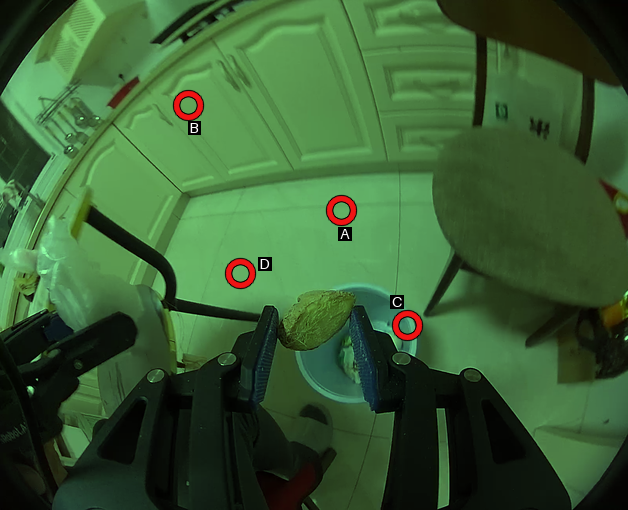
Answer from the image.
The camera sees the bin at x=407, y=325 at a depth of 483 millimetres.
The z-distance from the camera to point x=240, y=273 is 985 millimetres.
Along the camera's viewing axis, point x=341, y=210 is 948 millimetres out.
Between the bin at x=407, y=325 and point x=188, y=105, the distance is 1056 millimetres.
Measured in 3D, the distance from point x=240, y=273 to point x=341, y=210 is 488 millimetres.
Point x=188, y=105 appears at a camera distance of 745 millimetres.
